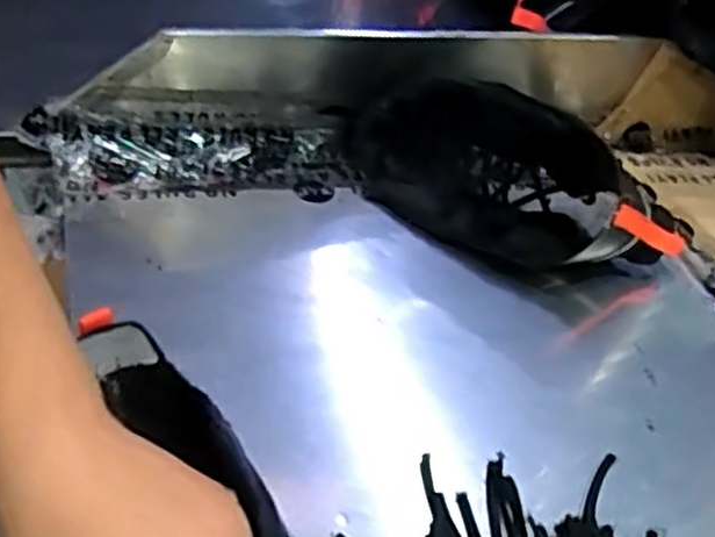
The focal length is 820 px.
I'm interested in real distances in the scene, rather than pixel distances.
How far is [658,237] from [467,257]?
5.61 inches

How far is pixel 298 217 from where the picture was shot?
0.624 m

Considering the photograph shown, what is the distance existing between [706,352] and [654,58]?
0.924 feet

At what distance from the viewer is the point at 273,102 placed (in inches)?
26.34

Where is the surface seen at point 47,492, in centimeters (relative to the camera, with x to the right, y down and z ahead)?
(-10.6, 7.6, 27.7)

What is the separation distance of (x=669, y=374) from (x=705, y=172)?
274mm

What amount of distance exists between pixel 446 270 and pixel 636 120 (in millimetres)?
286

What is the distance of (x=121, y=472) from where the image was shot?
29.1cm

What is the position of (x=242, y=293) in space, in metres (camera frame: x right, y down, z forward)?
(-0.081, 0.017, 0.575)

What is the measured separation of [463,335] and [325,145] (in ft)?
0.727

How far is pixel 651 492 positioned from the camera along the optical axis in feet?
1.583

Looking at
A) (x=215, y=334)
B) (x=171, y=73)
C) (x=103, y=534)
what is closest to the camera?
(x=103, y=534)

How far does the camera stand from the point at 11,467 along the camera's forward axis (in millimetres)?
279

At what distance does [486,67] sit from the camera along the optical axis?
0.689 meters

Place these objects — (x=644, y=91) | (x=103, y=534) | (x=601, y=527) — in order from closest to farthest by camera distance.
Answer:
(x=103, y=534), (x=601, y=527), (x=644, y=91)

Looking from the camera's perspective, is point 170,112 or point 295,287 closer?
point 295,287

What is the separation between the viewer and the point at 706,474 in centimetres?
49.9

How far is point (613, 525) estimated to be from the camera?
46.1cm

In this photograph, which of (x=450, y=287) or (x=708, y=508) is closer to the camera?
(x=708, y=508)

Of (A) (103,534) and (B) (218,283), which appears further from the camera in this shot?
(B) (218,283)

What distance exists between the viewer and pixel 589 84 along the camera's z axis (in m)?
0.738

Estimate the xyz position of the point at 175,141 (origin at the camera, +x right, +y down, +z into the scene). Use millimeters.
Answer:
(-146, -102, 656)

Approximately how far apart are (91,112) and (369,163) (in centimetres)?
22.5
